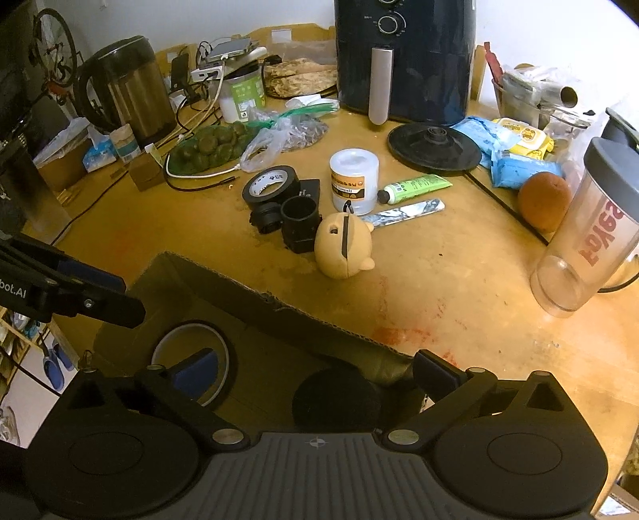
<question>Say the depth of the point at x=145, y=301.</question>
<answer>23.7 cm.</answer>
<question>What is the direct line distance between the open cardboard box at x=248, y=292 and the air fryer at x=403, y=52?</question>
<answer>45.1 cm.</answer>
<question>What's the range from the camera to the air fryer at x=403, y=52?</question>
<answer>36.7 cm.</answer>
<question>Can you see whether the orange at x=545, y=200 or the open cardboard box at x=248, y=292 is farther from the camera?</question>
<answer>The orange.</answer>
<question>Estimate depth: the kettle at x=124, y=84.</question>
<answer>43.8 cm.</answer>
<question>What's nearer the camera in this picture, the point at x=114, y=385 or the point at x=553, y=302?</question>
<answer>The point at x=114, y=385.</answer>
